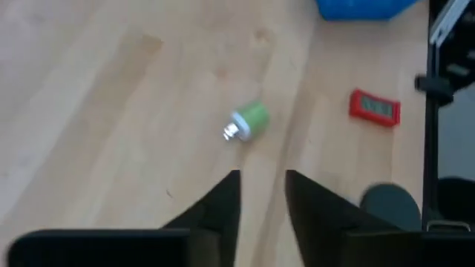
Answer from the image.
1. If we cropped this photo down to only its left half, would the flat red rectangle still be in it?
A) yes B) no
B)
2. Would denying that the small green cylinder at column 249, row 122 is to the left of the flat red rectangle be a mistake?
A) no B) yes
B)
